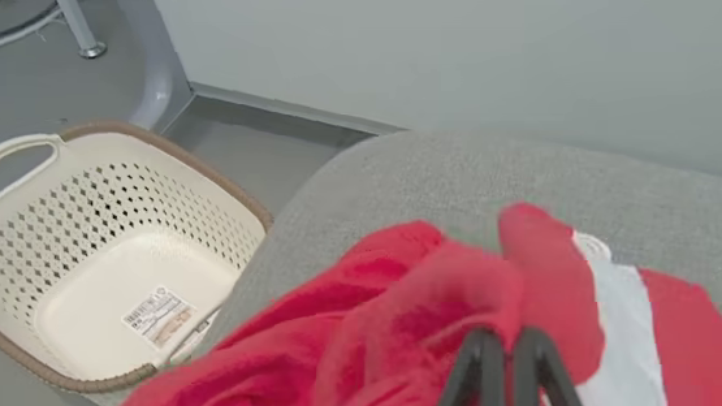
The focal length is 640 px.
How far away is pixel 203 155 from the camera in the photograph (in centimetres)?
88.8

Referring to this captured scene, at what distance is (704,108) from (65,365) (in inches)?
27.67

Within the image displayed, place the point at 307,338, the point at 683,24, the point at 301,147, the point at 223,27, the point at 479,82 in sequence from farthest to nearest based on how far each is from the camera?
the point at 301,147, the point at 223,27, the point at 479,82, the point at 683,24, the point at 307,338

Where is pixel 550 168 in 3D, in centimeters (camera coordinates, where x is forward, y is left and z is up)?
(36.9, -11.0, 2.2)

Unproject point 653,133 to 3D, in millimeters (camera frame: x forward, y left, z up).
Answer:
(665, -316, 81)

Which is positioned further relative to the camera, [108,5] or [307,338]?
[108,5]

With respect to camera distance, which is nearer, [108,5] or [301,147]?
[301,147]

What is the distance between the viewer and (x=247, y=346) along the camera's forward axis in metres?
0.241

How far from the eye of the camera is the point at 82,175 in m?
0.782

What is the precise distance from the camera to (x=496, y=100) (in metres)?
0.724

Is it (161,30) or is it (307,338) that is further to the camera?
(161,30)

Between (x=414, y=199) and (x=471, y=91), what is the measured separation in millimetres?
398

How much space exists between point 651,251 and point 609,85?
0.385 metres

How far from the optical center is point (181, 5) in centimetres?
80.7

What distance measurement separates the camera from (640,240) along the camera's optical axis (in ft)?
1.034

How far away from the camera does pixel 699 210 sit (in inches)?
13.05

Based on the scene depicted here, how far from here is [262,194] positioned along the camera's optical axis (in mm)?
848

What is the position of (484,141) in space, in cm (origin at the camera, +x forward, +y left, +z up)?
(39.9, -7.6, 3.9)

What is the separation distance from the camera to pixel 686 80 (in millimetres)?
605

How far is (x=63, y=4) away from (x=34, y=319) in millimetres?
560

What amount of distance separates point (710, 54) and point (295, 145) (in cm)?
52.1

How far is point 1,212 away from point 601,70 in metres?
0.626

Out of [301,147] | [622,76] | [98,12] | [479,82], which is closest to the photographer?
[622,76]
